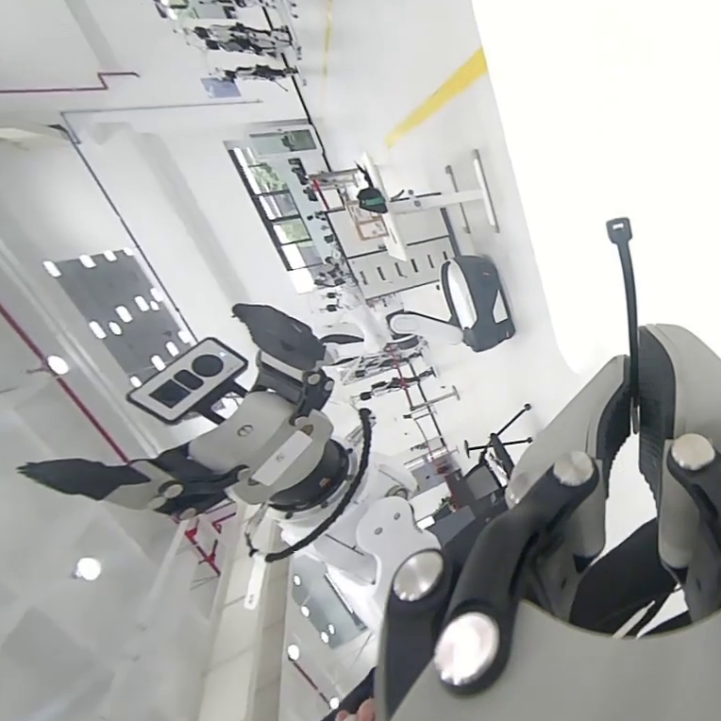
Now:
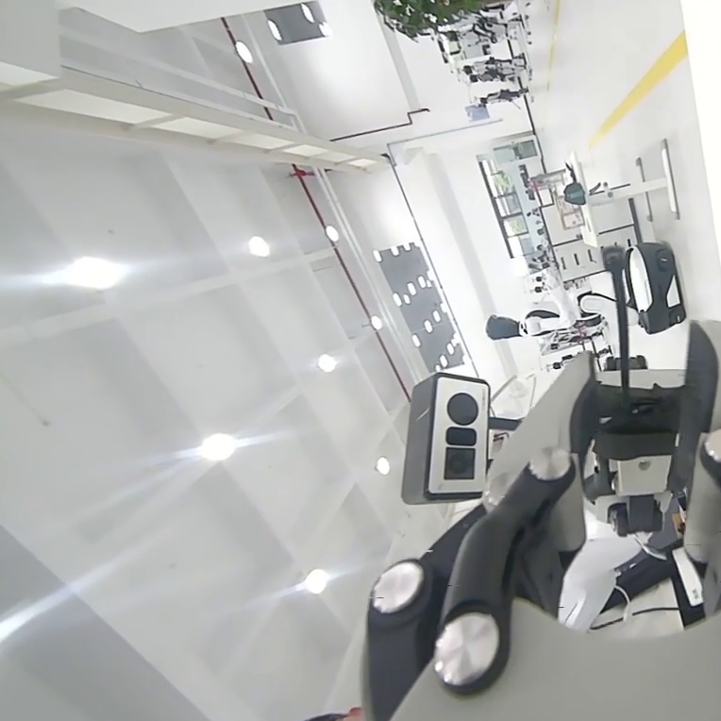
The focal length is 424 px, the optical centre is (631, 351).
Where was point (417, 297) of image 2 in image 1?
[135, 325]
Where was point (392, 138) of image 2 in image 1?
[69, 105]
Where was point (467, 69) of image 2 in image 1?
[201, 31]
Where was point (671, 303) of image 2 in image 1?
[498, 319]
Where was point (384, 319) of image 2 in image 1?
[73, 359]
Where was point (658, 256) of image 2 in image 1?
[479, 270]
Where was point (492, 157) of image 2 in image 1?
[248, 145]
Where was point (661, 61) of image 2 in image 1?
[464, 69]
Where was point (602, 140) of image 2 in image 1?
[402, 141]
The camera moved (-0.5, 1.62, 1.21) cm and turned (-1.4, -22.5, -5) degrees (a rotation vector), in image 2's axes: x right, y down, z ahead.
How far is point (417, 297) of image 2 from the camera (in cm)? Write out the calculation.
Same point in image 1: (135, 325)
Lens distortion: small
With the camera's turn undone = (135, 325) rotated by (1.4, 22.5, 5) degrees = (418, 297)
Shift in x = 418 − 417 = 1 px, too small to triangulate
Depth by eye ≈ 622.9 cm
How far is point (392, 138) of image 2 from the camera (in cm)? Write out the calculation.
Same point in image 1: (69, 105)
Lens distortion: too large to triangulate
Depth by eye ≈ 597.5 cm
